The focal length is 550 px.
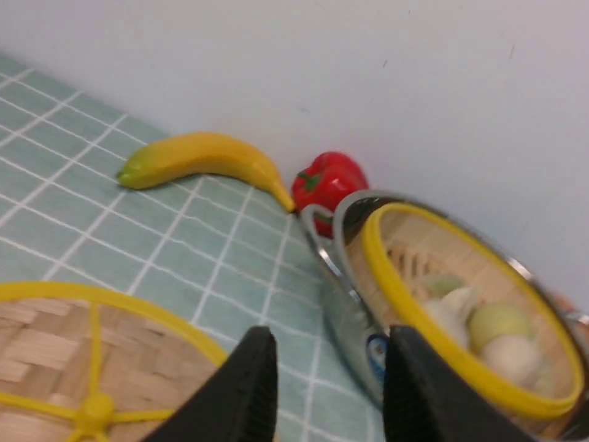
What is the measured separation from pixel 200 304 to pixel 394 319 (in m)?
0.139

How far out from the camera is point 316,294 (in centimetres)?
47.4

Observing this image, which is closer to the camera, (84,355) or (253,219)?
(84,355)

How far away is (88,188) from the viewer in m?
0.458

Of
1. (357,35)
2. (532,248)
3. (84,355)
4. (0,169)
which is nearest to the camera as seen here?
(84,355)

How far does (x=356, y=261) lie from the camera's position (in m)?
0.429

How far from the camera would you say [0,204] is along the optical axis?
1.306 feet

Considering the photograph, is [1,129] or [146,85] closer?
[1,129]

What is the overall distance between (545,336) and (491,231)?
0.545 ft

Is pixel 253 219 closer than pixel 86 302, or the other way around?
pixel 86 302

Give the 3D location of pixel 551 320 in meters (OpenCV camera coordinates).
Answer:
(0.227, 0.088, 0.481)

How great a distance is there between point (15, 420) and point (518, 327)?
1.127 ft

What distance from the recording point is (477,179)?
22.84 inches

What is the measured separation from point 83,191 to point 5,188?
0.055 meters

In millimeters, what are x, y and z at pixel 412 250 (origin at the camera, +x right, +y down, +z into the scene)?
(115, 28, 534)

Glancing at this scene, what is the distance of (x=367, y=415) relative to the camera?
1.268 feet

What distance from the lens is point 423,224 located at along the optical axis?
0.530m

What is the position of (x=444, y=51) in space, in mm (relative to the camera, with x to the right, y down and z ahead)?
(142, -160, 522)

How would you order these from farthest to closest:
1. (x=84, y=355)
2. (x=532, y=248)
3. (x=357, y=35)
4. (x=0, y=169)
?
(x=532, y=248) → (x=357, y=35) → (x=0, y=169) → (x=84, y=355)

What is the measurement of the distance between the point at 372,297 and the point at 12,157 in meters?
0.300

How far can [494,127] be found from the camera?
1.814 ft

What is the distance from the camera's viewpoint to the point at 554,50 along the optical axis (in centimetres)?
50.8

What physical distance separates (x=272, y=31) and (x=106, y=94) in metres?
0.189
